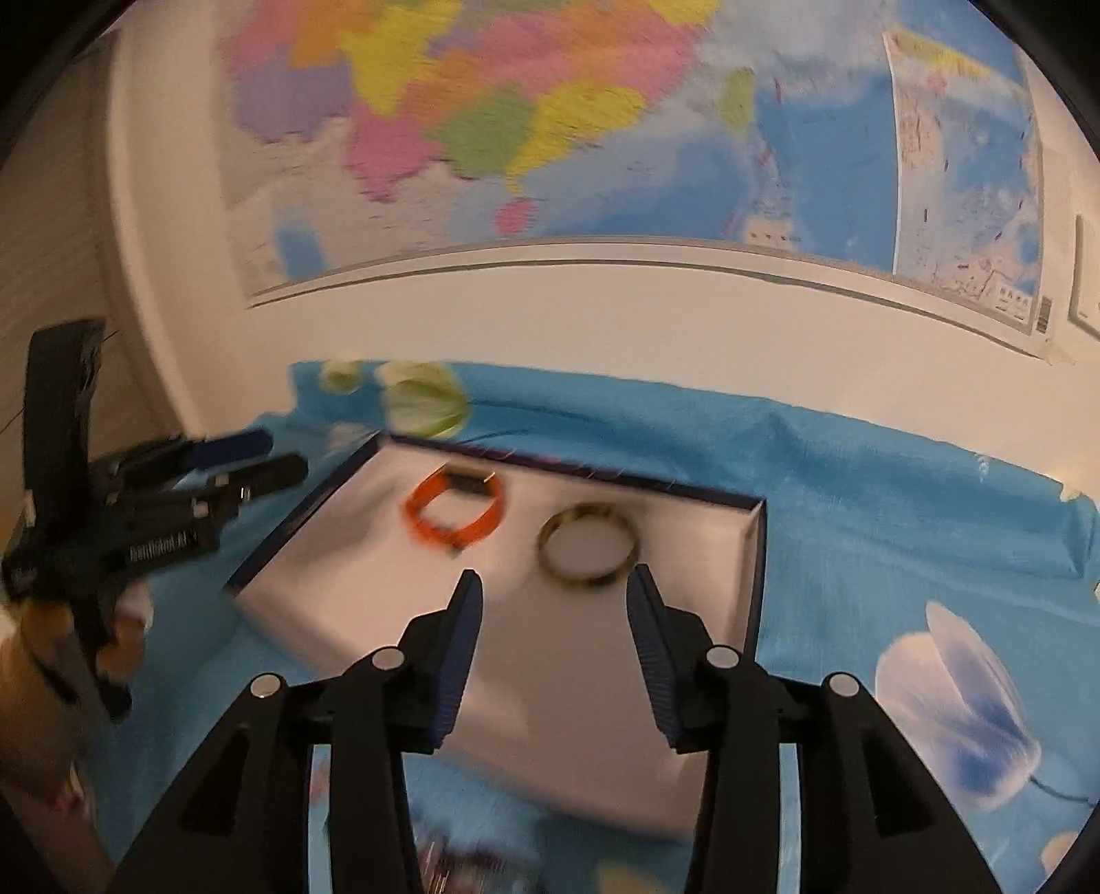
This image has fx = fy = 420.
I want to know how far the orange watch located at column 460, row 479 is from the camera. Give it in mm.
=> About 293 mm.
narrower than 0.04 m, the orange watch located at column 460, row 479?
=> Nope.
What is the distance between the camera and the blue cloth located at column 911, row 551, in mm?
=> About 204 mm.
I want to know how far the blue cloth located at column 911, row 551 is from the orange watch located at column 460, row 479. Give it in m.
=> About 0.323 m.
